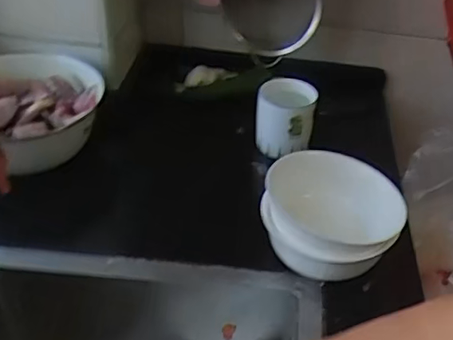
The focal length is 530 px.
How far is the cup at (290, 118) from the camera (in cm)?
74.9
